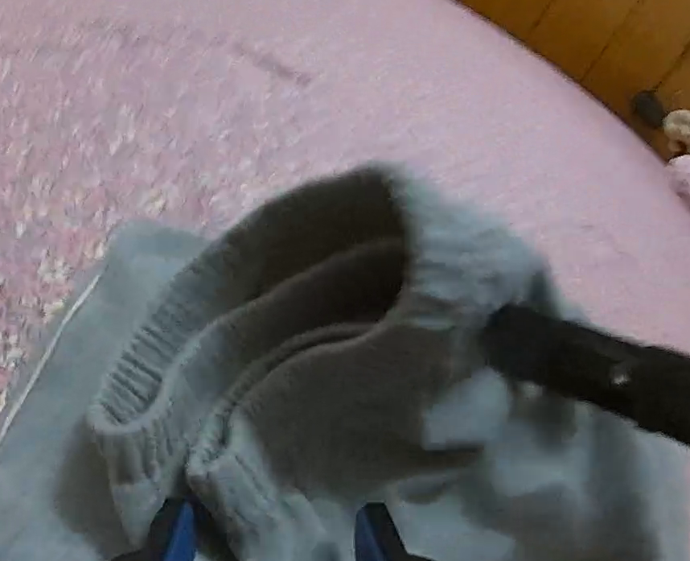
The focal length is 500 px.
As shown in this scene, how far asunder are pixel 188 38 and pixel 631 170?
0.994 metres

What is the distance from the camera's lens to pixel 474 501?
16.7 cm

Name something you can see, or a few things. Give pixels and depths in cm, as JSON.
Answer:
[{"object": "light grey-blue pants", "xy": [292, 450], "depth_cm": 13.8}]

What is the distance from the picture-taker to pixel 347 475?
0.145m

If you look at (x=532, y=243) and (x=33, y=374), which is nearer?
(x=33, y=374)

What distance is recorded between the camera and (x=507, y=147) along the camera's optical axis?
0.515m

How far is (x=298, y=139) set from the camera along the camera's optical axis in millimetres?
312

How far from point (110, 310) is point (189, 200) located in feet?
0.258

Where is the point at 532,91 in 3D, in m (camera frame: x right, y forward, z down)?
(0.371, 0.876, -0.383)

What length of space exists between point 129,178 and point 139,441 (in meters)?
0.147

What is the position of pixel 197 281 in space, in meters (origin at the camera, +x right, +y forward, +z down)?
(-0.048, 0.158, -0.001)

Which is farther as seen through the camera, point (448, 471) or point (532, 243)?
point (532, 243)

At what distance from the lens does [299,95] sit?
14.12 inches

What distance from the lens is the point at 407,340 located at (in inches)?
5.20

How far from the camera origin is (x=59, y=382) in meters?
0.144

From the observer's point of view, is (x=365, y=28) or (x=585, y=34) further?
(x=585, y=34)

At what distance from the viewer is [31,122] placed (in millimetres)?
219

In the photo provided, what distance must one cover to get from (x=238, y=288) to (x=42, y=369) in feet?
0.243
